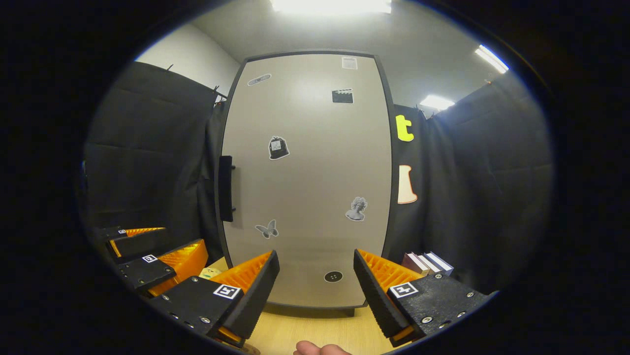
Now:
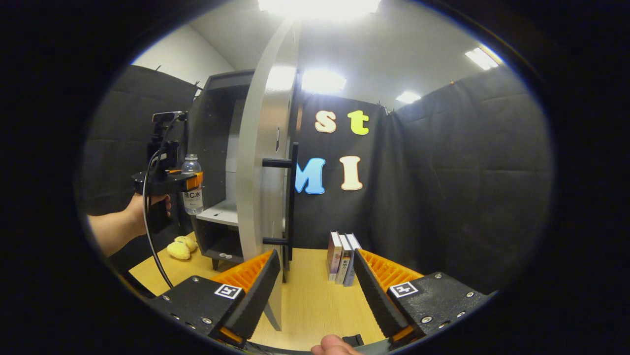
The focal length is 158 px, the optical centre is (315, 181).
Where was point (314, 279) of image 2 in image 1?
hidden
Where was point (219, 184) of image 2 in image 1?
hidden
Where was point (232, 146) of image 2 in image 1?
hidden
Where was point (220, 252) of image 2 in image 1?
hidden
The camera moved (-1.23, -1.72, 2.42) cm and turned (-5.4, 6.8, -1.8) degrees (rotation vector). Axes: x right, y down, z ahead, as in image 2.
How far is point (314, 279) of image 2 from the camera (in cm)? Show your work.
In image 1: hidden, so can't triangulate
Depth ~ 54.7 cm
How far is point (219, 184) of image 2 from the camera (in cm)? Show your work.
In image 1: hidden, so can't triangulate
Depth ~ 55.6 cm
